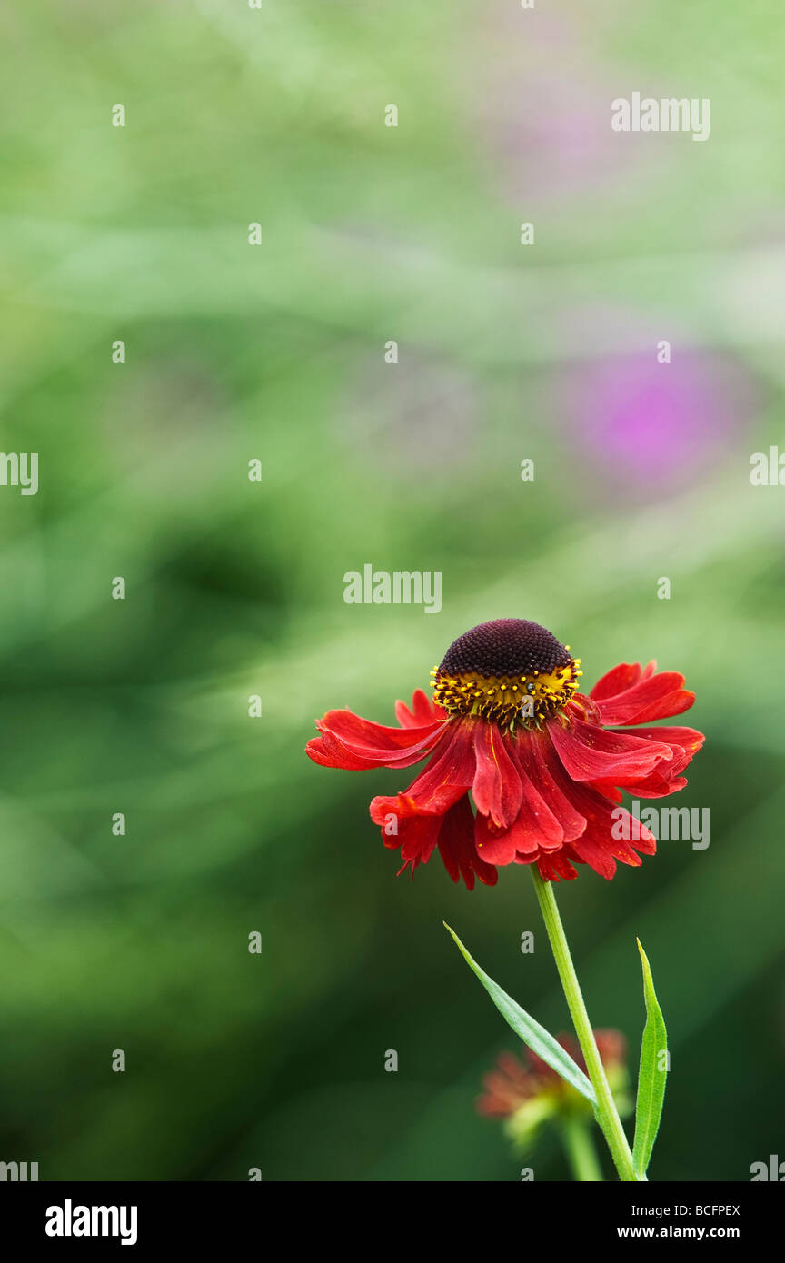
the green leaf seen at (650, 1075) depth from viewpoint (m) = 0.195
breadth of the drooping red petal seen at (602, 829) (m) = 0.009
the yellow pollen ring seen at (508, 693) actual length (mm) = 20
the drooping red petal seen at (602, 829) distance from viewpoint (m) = 0.212
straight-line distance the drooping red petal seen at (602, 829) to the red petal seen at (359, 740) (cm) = 4.0
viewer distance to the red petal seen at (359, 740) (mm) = 235
